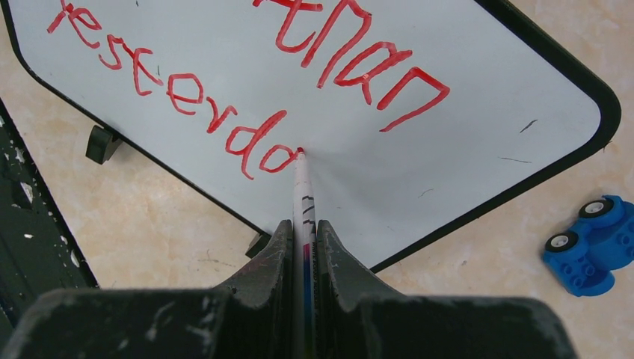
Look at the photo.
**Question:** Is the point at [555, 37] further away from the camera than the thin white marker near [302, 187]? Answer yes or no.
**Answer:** yes

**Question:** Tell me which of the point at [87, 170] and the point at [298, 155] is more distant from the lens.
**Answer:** the point at [87, 170]

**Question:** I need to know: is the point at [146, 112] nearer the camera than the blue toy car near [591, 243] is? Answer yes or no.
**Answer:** yes

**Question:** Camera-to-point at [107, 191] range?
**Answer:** 26.6 centimeters

